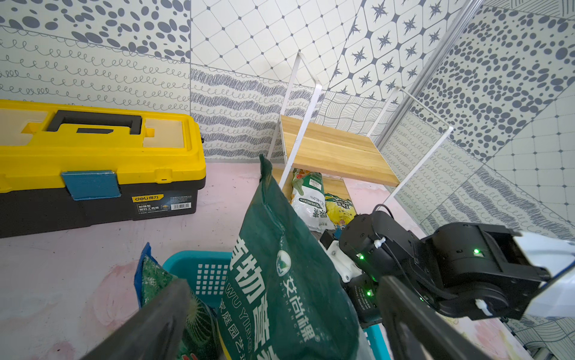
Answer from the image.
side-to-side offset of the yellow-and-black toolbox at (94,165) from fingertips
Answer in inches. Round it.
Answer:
left by 12 in
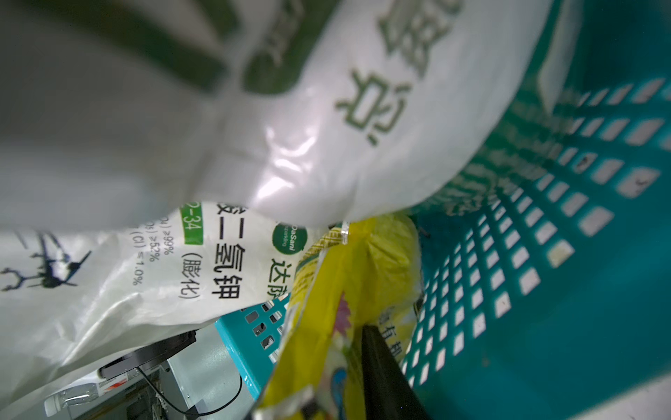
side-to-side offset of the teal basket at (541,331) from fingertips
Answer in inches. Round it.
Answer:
right by 2 in
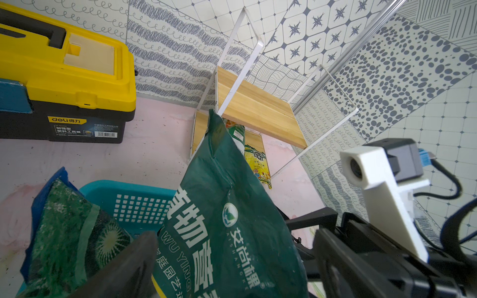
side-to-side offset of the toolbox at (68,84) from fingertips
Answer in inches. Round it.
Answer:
left by 11 in
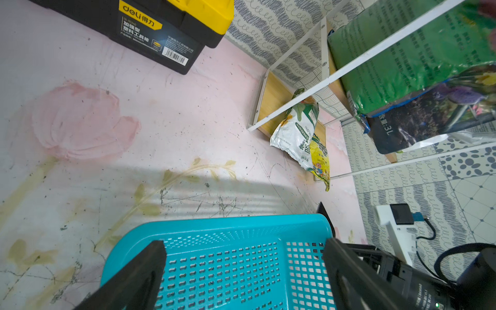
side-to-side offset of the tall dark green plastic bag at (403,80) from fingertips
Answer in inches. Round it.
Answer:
right by 9 in
